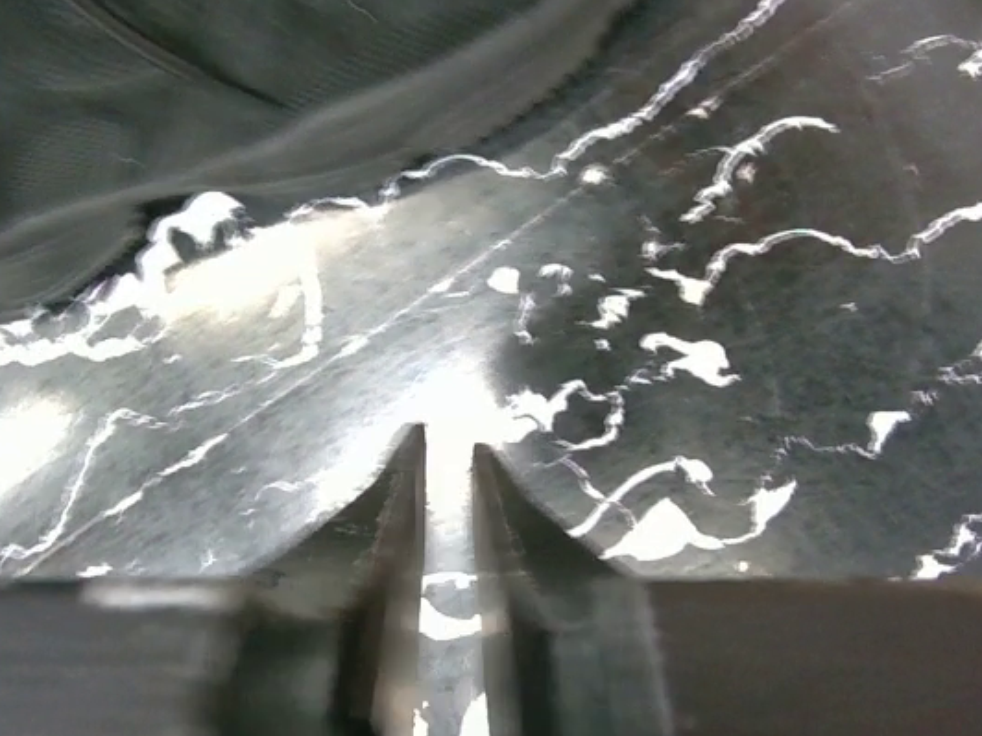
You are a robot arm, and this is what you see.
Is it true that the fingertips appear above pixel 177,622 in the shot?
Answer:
Yes
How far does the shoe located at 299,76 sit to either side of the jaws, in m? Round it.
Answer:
Left: 0.03 m
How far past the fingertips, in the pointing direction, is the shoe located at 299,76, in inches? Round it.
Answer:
3 in
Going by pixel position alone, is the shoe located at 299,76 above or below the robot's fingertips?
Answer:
Above
